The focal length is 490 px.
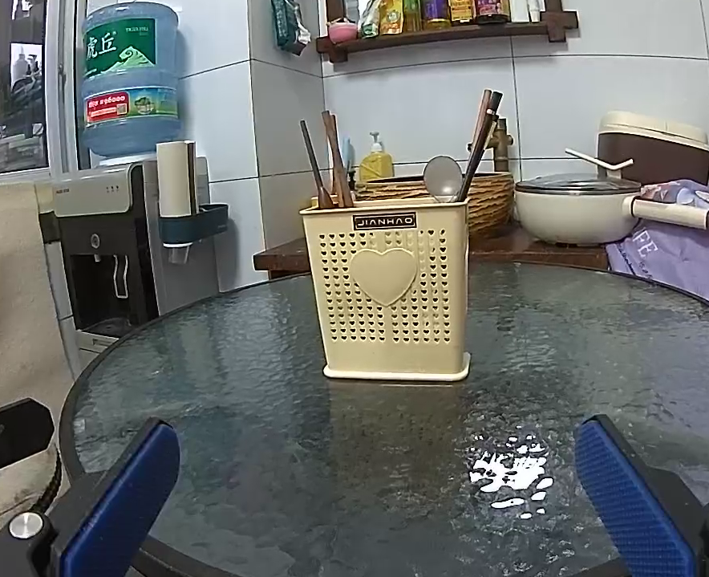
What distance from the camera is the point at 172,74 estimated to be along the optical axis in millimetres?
1105

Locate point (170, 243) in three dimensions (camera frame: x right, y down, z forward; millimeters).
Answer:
(-417, -100, 1062)

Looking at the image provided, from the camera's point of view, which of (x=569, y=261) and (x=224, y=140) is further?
(x=224, y=140)

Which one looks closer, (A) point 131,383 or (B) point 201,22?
(A) point 131,383

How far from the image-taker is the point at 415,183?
3.309ft

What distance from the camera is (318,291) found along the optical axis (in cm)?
44.0

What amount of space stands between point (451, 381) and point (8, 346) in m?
1.110

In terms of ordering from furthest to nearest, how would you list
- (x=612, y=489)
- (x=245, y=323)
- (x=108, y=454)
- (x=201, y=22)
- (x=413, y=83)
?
(x=413, y=83) > (x=201, y=22) > (x=245, y=323) > (x=108, y=454) > (x=612, y=489)

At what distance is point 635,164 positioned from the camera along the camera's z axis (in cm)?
97.6

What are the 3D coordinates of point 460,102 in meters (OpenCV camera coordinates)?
(0.306, -0.540, 1.340)

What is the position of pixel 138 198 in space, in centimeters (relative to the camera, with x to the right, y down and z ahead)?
(-48.0, -19.6, 100.9)

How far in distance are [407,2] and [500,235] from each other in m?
0.732

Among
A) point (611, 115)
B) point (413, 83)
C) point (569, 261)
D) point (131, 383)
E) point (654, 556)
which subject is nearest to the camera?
point (654, 556)

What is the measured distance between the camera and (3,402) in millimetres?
982

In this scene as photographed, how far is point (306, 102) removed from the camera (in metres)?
1.389

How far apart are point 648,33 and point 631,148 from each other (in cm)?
44.6

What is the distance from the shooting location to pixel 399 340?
43.1 cm

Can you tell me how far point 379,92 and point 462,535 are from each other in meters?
1.390

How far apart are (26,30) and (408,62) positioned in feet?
3.779

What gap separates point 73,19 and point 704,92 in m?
1.823

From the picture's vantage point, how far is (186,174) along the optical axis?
3.374ft

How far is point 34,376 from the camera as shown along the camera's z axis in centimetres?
107.4

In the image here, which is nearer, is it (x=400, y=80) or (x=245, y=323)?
(x=245, y=323)
